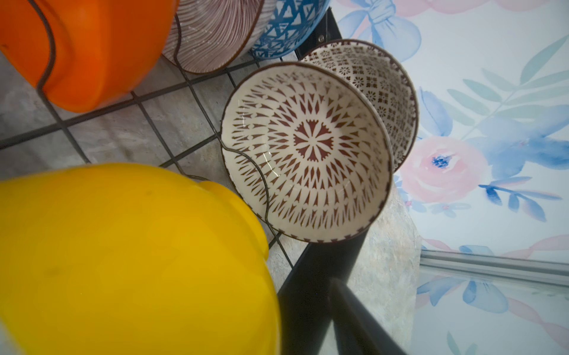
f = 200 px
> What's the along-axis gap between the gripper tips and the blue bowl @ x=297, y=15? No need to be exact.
approx. 10 centimeters
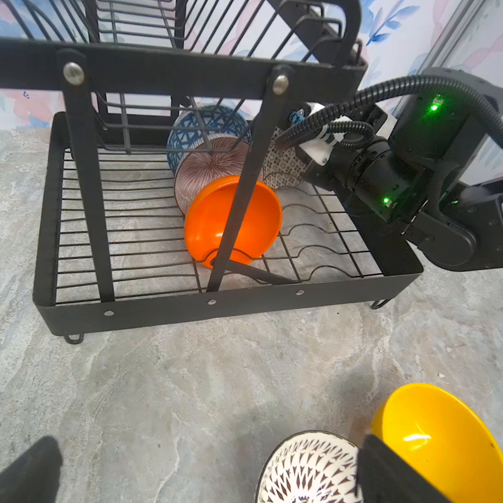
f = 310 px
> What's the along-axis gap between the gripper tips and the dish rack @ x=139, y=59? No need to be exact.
approx. 10 centimeters
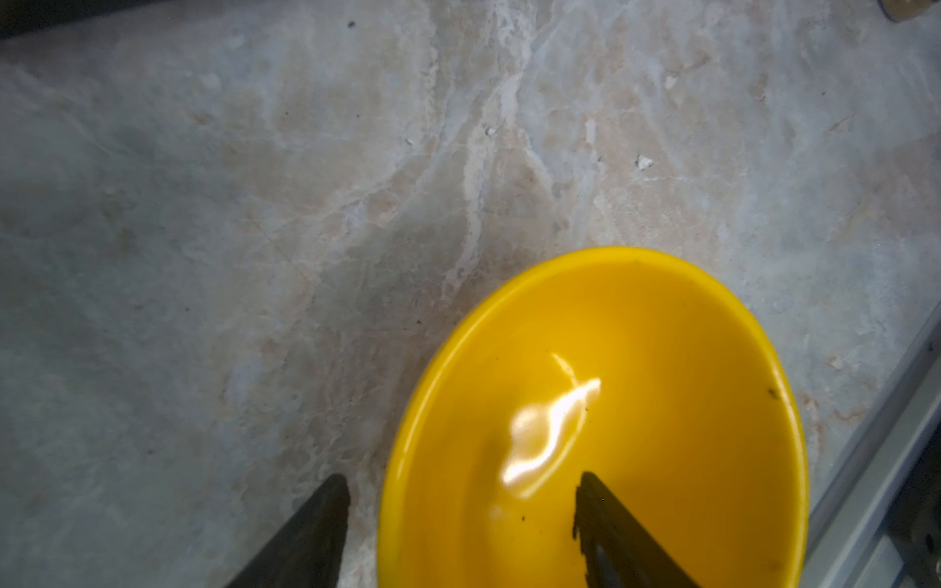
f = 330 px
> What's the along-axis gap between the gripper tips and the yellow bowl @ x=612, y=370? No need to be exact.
approx. 3 centimeters
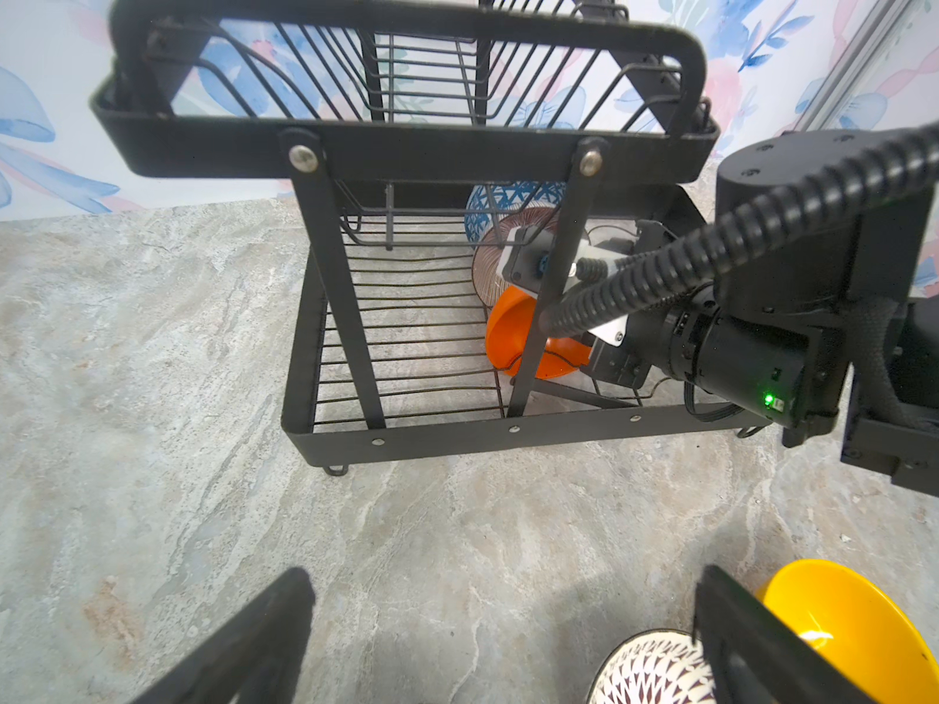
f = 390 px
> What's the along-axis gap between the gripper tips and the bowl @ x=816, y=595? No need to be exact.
approx. 11 centimeters
